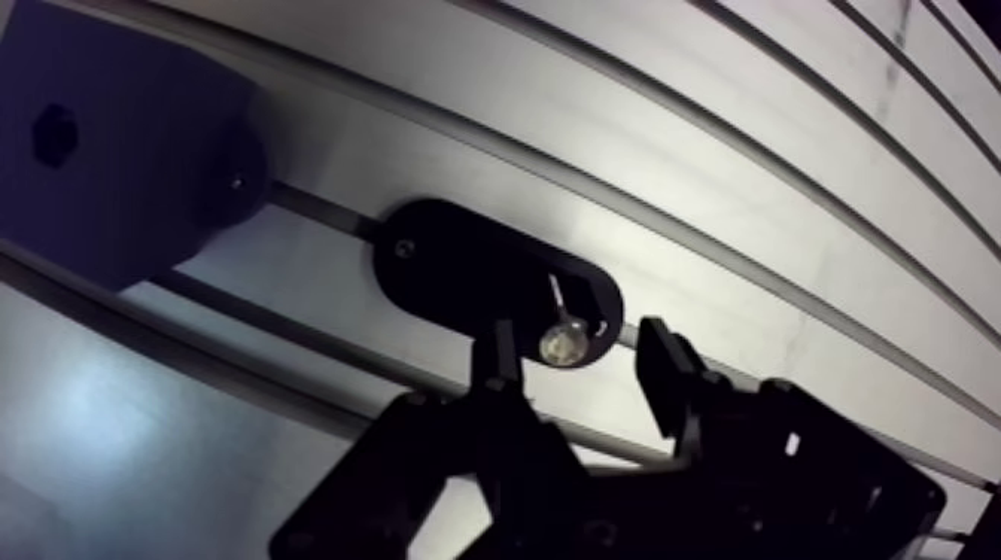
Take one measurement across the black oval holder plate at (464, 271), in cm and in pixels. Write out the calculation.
Physical span ~ 10.2 cm
Edge pixels: (377, 237), (618, 333)
Span in the image = sqrt((618 - 377)**2 + (333 - 237)**2) = 259 px
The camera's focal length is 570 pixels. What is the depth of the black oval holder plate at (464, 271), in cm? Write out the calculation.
Depth = focal length * physical span / span in the image = 570 * 10.2 / 259 = 22.4 cm
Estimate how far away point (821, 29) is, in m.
0.22
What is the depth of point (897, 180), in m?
0.24
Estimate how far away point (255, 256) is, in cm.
21.5
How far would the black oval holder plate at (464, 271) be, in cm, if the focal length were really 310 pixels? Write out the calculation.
Depth = focal length * physical span / span in the image = 310 * 10.2 / 259 = 12.2 cm
